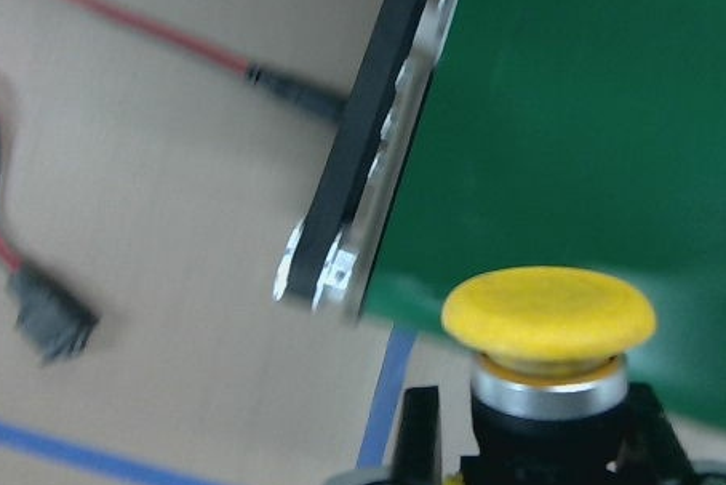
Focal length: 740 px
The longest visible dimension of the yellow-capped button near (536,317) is 0.04 m.
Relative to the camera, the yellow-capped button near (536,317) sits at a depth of 0.13 m.
